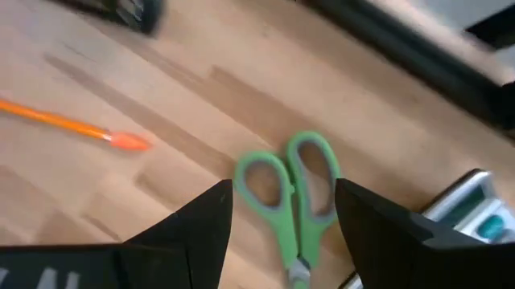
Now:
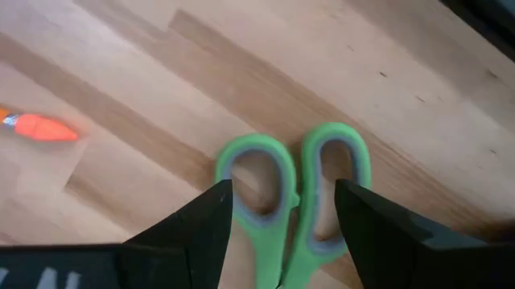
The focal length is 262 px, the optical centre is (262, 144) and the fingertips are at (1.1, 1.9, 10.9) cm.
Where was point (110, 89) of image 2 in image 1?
[169, 115]
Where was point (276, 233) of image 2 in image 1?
[285, 216]
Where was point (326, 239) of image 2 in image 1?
[321, 213]
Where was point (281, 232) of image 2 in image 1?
[288, 214]
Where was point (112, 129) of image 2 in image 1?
[168, 141]
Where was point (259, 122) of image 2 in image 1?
[262, 133]
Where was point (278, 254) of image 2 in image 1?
[291, 232]
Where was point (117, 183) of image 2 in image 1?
[170, 178]
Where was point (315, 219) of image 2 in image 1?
[309, 200]
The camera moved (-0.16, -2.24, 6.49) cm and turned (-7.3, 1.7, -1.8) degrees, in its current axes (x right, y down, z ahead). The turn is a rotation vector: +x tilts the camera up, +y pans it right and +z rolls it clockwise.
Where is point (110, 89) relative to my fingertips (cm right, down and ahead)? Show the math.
In image 1: (169, 115)
Lens distortion: small
Corrected for the turn = (169, 115) rotated by (7.3, -1.7, 1.8) degrees = (159, 77)
Parallax in x = 159 - 110 = 49 px
Pixels from centre = 159 - 262 = -103 px
Depth = (focal length × move right - pixels from centre × move ahead) / parallax = (262 × (-0.16) - (-103) × 6.49) / 49 = (-41.92 - (-668.47)) / 49 = 626.55 / 49 = 12.8 cm
Right of the camera = (x - centre x) × depth / focal length = (110 - 262) × 12.8 / 262 = -7.4 cm
Down from the camera = (y - centre y) × depth / focal length = (89 - 144) × 12.8 / 262 = -2.7 cm
Offset = (right, down, depth) - fingertips = (-7.4, -2.7, 12.8) - (1.1, 1.9, 10.9) = (-8.5, -4.6, 1.9) cm
Between the fingers? no
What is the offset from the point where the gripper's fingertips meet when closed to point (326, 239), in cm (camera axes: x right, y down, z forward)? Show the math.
In image 1: (321, 213)
Lens distortion: small
Corrected for the turn = (321, 213) rotated by (7.3, -1.7, 1.8) degrees = (310, 180)
Parallax in y = 180 - 239 = -59 px
Pixels from centre = 180 - 144 = 36 px
Depth = (focal length × move down - pixels from centre × move ahead) / parallax = (262 × (-2.24) - 36 × 6.49) / (-59) = (-586.88 - 233.64) / (-59) = -820.52 / (-59) = 13.9 cm
Right of the camera = (x - centre x) × depth / focal length = (326 - 262) × 13.9 / 262 = 3.4 cm
Down from the camera = (y - centre y) × depth / focal length = (239 - 144) × 13.9 / 262 = 5.0 cm
Offset = (right, down, depth) - fingertips = (3.4, 5.0, 13.9) - (1.1, 1.9, 10.9) = (2.3, 3.1, 3.0) cm
Between the fingers? no
